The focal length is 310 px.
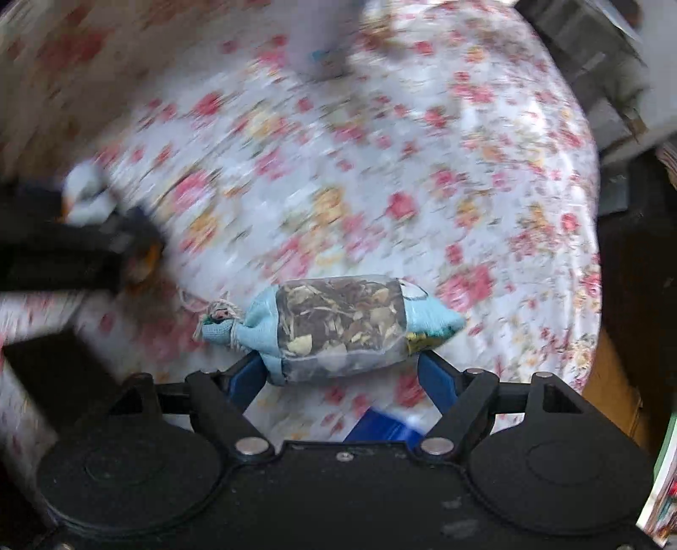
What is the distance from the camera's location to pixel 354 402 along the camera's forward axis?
0.186 m

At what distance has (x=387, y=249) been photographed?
0.215m

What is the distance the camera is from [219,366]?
170 mm

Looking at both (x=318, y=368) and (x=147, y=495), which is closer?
(x=147, y=495)

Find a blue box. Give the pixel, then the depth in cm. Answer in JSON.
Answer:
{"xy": [385, 425], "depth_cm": 14.5}

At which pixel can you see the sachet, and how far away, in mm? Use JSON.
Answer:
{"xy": [334, 322], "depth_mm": 120}

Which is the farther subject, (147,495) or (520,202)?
(520,202)

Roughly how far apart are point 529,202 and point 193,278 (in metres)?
0.303

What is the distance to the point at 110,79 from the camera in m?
0.156

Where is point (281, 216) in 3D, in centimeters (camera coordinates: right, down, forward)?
(-4.2, -4.2, 20.0)

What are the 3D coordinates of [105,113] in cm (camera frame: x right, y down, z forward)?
(-19.3, -13.4, 17.0)

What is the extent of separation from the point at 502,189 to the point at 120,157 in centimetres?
32.7

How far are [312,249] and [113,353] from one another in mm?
146

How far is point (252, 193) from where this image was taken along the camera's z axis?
0.651 feet

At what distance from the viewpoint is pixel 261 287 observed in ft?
0.613

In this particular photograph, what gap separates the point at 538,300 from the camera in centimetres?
24.9

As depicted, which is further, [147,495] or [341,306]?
[341,306]

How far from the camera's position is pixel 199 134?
0.198 m

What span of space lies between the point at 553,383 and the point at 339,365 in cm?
7.7
